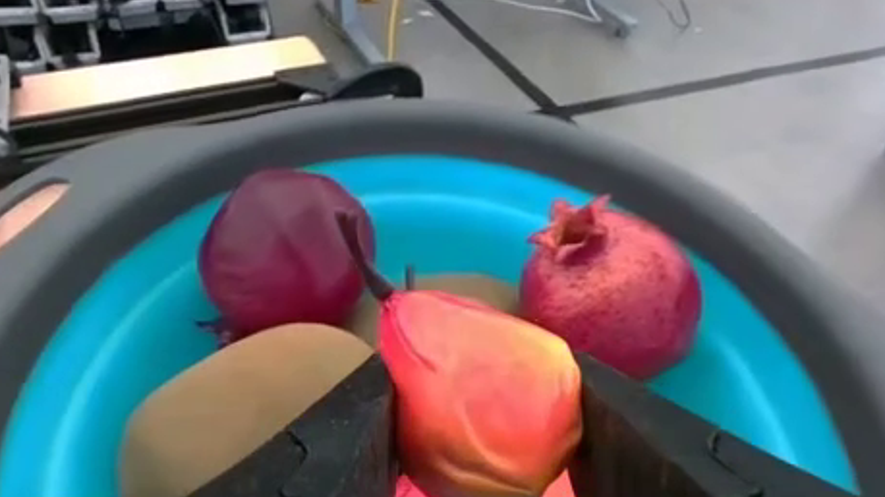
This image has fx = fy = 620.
With focus locked on the dark red ball at pixel (277, 250), does the red-orange oblong fruit at pixel (478, 393) sit in front of the focus or behind the focus?
In front of the focus

To bring the olive-brown kiwi to the middle of the view, should the image content be dragged left or right?
Right

If the pomegranate-like red ball at pixel (607, 285) and the dark red ball at pixel (277, 250) were packed in a box in reverse order from how the photo shows them, which side would the dark red ball at pixel (277, 250) be on, left or right?
Right

If a second camera were placed far out along the first camera's view direction, facing back at it, which object would it see as closer, the dark red ball at pixel (277, 250) or the red-orange oblong fruit at pixel (478, 393)?
The dark red ball

Along the camera's left-right direction, which way would the pomegranate-like red ball at pixel (607, 285) have to move to get farther from the olive-brown kiwi: right or left?
Right

